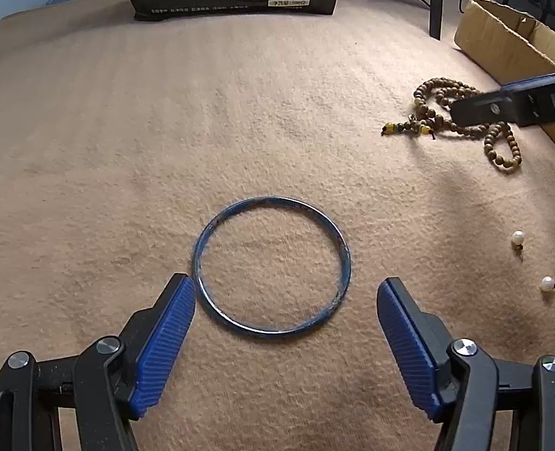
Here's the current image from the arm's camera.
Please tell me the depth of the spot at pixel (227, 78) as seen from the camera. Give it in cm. 22.6 cm, roughly.
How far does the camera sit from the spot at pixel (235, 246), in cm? I'd say 15.2 cm.
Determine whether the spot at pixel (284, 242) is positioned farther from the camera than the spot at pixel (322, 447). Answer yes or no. yes
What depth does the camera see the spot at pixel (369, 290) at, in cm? It's roughly 14.4 cm from the lens.
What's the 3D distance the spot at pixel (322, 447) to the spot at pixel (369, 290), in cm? Somewhere around 7.3 cm.
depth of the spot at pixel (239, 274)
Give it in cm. 14.5 cm or so.
